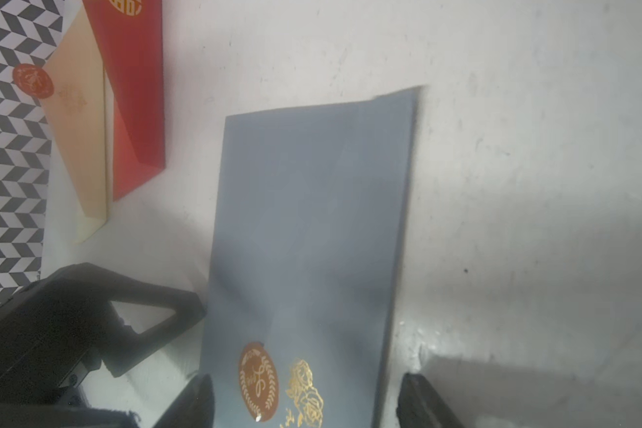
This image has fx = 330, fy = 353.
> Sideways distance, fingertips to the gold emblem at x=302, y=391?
right by 5 millimetres
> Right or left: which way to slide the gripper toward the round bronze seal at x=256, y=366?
left
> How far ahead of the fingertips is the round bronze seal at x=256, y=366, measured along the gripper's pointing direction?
approximately 37 millimetres
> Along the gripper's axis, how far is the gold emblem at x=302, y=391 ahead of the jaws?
approximately 20 millimetres
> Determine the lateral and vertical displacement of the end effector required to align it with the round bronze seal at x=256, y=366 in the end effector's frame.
left by 15 millimetres, then down by 38 millimetres
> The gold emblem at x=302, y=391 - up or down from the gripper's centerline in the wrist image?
down
